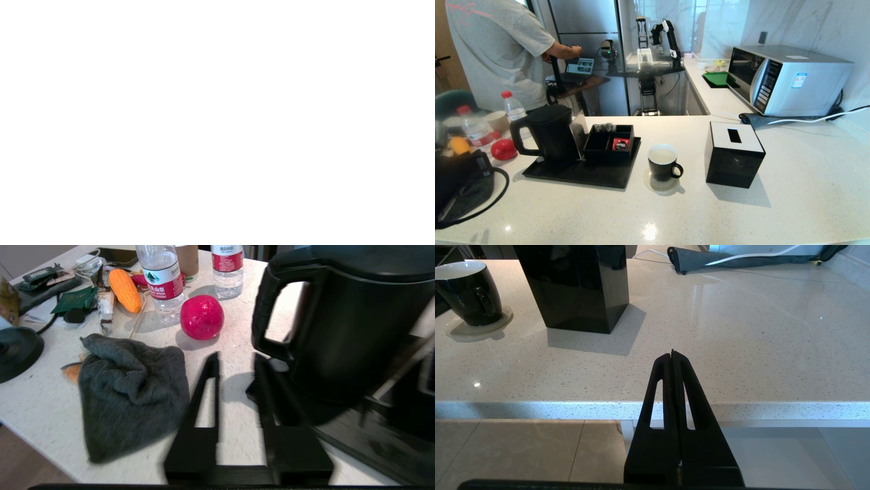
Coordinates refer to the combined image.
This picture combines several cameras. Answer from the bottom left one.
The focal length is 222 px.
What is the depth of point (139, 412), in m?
0.33
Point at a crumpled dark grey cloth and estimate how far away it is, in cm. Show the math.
Pixel: (132, 391)
Endpoints: (80, 400), (188, 387)
Size in the image = sqrt((188 - 80)**2 + (400 - 387)**2) = 109 px
Real size ~ 17.0 cm
Depth = focal length * real size / size in the image = 222 * 17.0 / 109 = 34.6 cm
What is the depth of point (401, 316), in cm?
21.2
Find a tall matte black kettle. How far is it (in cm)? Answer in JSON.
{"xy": [346, 323], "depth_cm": 23.2}
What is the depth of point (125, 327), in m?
0.45
